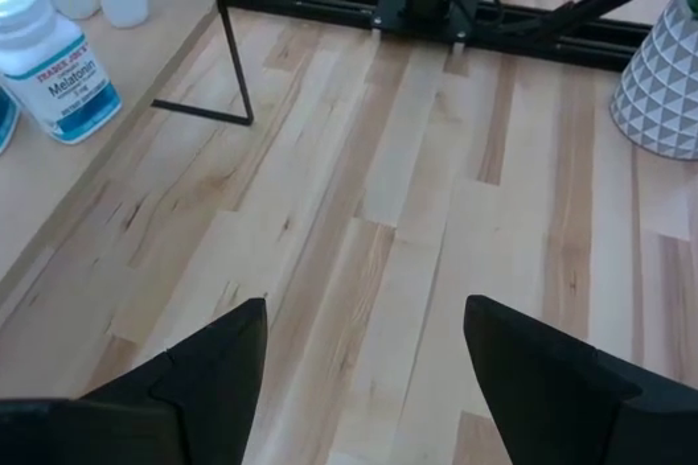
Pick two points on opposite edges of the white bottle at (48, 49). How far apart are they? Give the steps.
Actual size ≈ 5.4 cm
Edges: (7, 84), (77, 26)
Apparent size = √((77 - 7)² + (84 - 26)²) = 91 px
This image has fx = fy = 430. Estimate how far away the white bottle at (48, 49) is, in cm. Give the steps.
Depth = focal length × actual size / apparent size = 430 × 5.4 / 91 = 25.5 cm
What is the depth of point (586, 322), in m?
0.36
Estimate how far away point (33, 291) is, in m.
0.39
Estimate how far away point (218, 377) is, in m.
0.07
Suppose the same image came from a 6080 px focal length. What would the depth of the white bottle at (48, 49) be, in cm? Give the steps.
Depth = focal length × actual size / apparent size = 6080 × 5.4 / 91 = 360.8 cm
